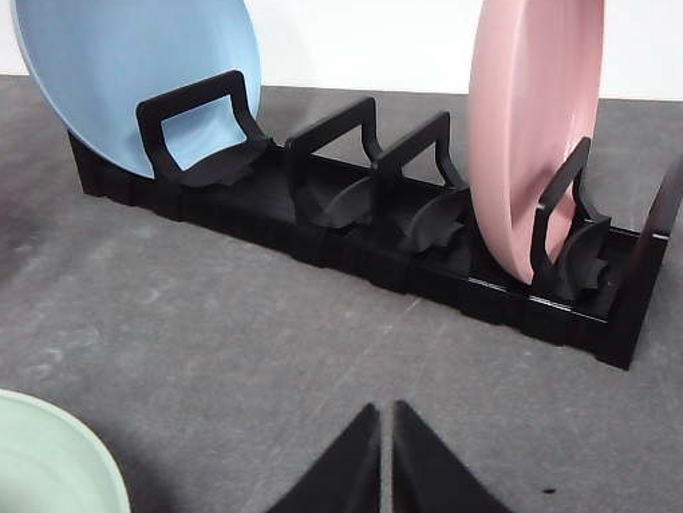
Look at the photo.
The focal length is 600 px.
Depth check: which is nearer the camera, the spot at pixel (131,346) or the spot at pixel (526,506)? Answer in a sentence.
In the depth comparison of the spot at pixel (131,346) and the spot at pixel (526,506), the closer one is the spot at pixel (526,506).
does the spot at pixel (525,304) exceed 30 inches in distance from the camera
No
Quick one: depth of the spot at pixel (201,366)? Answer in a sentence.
From the viewpoint of this photo, the spot at pixel (201,366) is 12.2 inches away.
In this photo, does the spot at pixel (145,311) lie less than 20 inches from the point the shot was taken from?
Yes
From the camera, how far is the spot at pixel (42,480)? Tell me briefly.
The spot at pixel (42,480) sits 9.6 inches from the camera.
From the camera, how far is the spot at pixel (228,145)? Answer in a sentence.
Along the camera's viewing axis, the spot at pixel (228,145) is 19.7 inches out.
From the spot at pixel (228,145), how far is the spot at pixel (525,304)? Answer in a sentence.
Going straight from the spot at pixel (228,145) to the spot at pixel (525,304) covers 11.2 inches.
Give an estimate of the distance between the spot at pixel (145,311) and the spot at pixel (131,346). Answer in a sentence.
The spot at pixel (131,346) lies at a distance from the spot at pixel (145,311) of about 1.2 inches.
